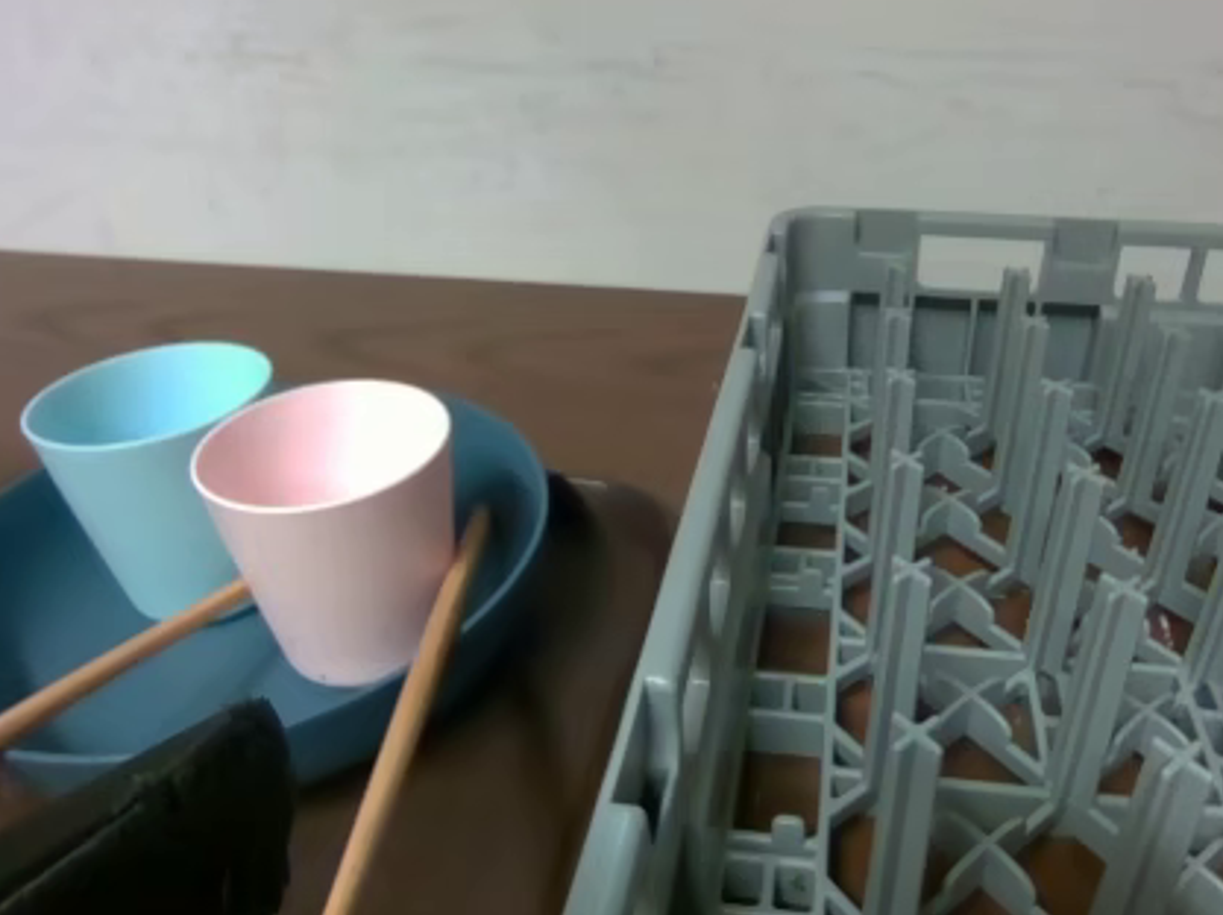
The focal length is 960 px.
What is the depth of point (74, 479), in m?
0.30
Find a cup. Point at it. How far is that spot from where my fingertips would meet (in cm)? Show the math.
Where the fingertips would meet: at (737, 779), depth ≈ 9.5 cm
Cup: at (327, 464), depth ≈ 32.8 cm
Forward = object depth - fingertip depth = 32.8 - 9.5 = 23.3 cm
Right of the fingertips ≈ -14.2 cm
Down from the fingertips ≈ -2.3 cm
Total distance = √(forward² + right² + down²) = √(23.3² + (-14.2)² + (-2.3)²) = 27.4 cm
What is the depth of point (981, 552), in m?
0.38
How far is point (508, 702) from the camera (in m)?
0.32
